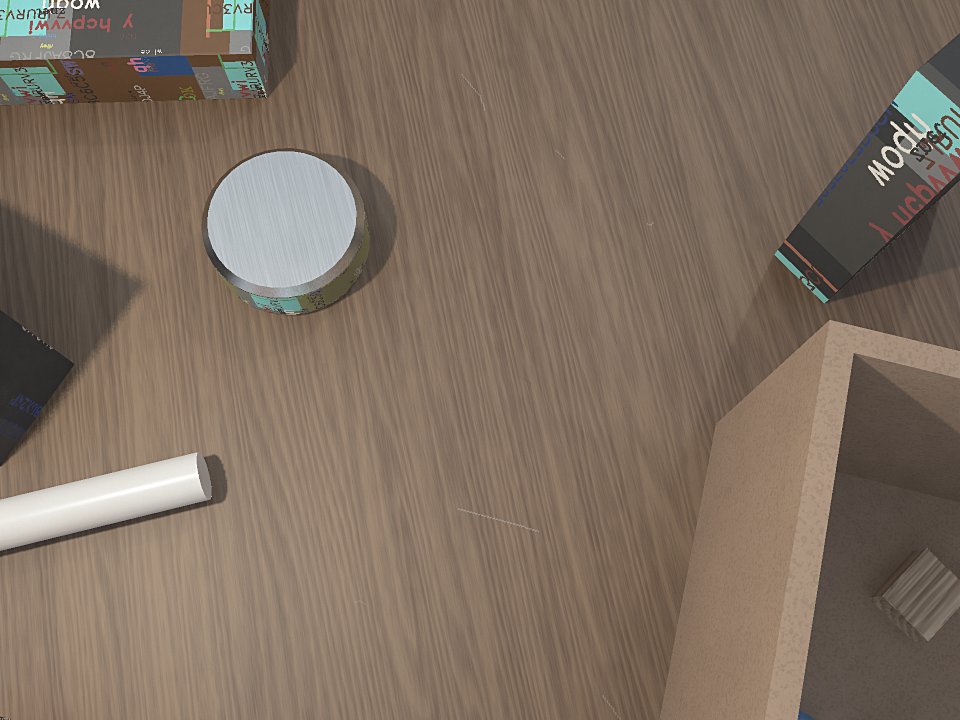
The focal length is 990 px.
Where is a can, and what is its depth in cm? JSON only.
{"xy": [286, 231], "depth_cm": 50.9}
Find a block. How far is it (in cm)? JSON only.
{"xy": [919, 595], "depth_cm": 47.4}
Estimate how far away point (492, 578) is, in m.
0.495
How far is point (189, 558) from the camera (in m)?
0.496
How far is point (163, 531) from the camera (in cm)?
49.9
